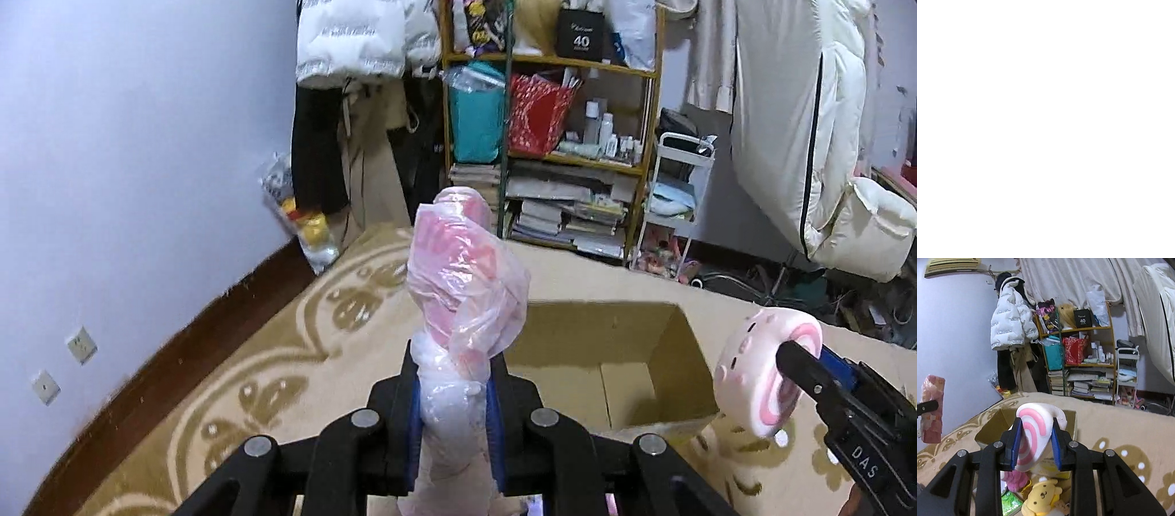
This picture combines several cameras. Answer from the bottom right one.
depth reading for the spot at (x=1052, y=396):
25.5 inches.
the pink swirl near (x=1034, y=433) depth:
4.2 inches.
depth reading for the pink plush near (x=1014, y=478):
7.8 inches.
